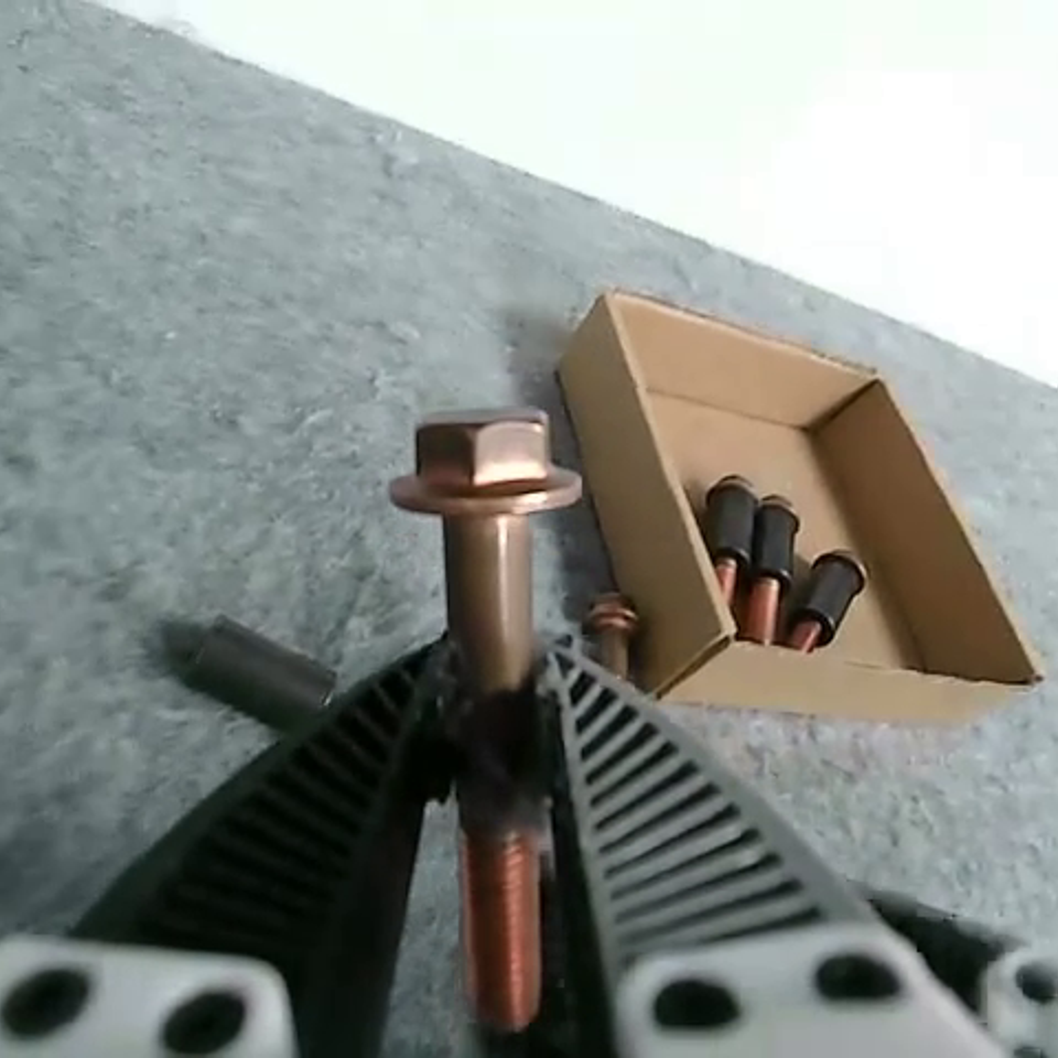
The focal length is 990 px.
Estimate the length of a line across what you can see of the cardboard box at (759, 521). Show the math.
Physical span: about 17.7 cm
Opposite edges: (639, 295), (864, 717)
Apparent span = sqrt((864 - 639)^2 + (717 - 295)^2) = 478 px
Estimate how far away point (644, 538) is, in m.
0.33
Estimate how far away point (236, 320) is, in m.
0.34
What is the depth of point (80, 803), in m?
0.22
